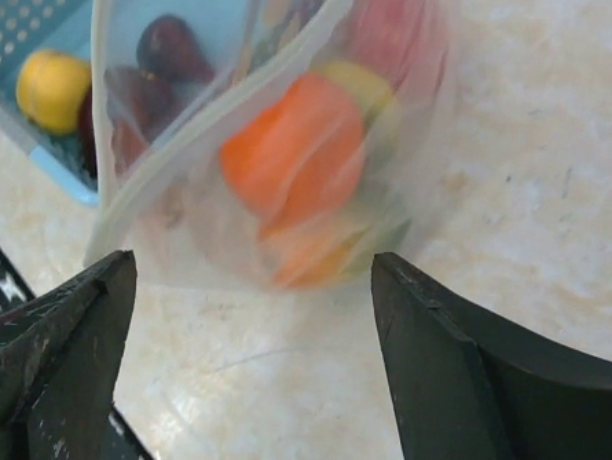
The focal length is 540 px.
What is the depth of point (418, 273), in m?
0.115
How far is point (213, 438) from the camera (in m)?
0.348
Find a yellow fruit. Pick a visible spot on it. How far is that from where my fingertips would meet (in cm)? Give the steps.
Where the fingertips would meet: at (254, 252), depth ≈ 14.9 cm
Yellow fruit: at (52, 79), depth ≈ 38.5 cm
Ahead = object depth − fingertip depth = 38.5 − 14.9 = 23.6 cm
Right of the fingertips ≈ -15.0 cm
Down from the fingertips ≈ -9.2 cm
Straight-line distance = √(ahead² + right² + down²) = √(23.6² + (-15.0)² + (-9.2)²) = 29.4 cm
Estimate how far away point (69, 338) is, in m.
0.094
